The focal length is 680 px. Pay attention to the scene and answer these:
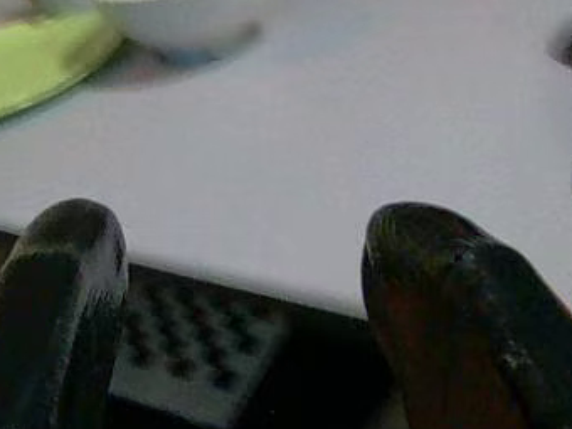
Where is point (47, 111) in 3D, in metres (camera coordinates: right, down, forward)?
(-0.161, -0.069, 0.445)

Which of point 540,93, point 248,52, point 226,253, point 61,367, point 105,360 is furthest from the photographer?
point 248,52

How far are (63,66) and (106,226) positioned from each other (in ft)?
1.48

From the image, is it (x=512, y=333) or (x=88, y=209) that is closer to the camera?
(x=512, y=333)

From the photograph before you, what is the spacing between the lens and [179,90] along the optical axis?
43.9cm

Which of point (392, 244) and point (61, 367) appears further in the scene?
point (392, 244)

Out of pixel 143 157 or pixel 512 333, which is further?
pixel 143 157

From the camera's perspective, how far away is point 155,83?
0.46 metres

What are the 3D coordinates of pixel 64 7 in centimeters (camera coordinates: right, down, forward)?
(-19.9, -18.7, 59.1)

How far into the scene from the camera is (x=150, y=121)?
410 mm

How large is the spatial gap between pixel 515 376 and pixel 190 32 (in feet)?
1.30

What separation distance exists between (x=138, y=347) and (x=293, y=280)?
67.6cm

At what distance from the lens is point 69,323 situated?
0.214 feet

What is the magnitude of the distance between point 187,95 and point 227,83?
0.03m

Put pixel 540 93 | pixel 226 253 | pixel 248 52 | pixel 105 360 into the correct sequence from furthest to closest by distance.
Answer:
1. pixel 248 52
2. pixel 540 93
3. pixel 226 253
4. pixel 105 360

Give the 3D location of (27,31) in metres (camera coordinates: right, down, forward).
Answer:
(-0.231, -0.164, 0.583)

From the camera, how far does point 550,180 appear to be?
0.30m

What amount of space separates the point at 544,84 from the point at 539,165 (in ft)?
0.25

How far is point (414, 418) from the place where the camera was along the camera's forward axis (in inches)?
3.61

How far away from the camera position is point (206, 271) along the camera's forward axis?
0.939 feet

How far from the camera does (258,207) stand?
1.045 ft

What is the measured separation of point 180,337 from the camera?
904 mm
